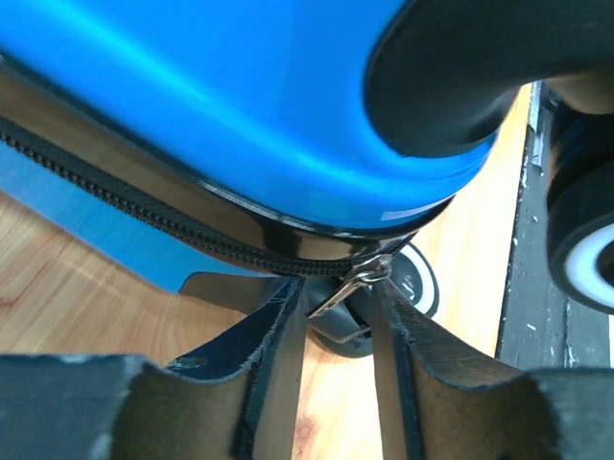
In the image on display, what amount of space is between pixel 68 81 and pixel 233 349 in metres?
0.056

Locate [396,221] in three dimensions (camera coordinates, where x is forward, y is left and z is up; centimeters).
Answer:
(9.5, -2.1, 0.2)

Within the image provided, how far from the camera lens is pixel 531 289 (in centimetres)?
31.5

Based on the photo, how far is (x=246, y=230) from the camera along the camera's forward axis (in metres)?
0.092

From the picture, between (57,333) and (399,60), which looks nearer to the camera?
(399,60)

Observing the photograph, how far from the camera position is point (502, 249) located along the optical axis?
0.321 metres

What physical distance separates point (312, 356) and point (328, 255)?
0.132 m

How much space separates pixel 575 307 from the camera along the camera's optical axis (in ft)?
1.069

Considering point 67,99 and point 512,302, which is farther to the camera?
point 512,302

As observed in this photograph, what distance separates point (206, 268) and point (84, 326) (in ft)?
0.234

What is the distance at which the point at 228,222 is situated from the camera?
0.091 metres

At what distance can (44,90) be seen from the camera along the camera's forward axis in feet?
0.250

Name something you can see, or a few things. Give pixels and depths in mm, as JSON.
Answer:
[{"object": "black zipper", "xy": [120, 192], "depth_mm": 89}]

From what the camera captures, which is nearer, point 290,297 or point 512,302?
point 290,297

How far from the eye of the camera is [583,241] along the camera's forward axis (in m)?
0.084

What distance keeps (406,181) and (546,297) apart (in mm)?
300

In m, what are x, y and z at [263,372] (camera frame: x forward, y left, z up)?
(0.070, 0.007, -0.024)

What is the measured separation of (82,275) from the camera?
19.0 centimetres
